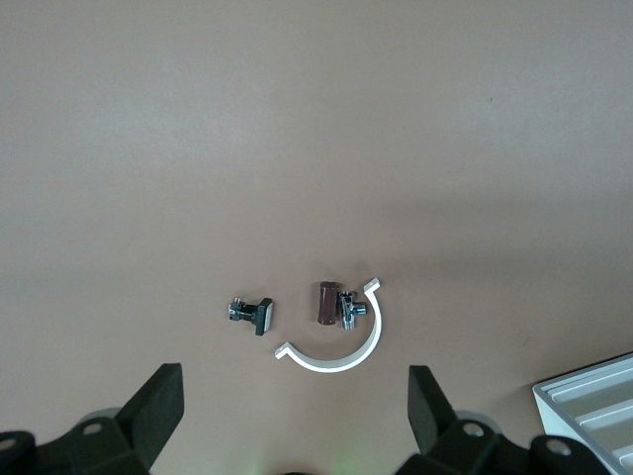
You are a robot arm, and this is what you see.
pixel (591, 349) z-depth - 24.5 inches.
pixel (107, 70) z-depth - 20.7 inches.
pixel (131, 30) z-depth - 20.3 inches.
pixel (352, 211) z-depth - 22.5 inches.
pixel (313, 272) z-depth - 23.2 inches.
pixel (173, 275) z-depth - 23.2 inches.
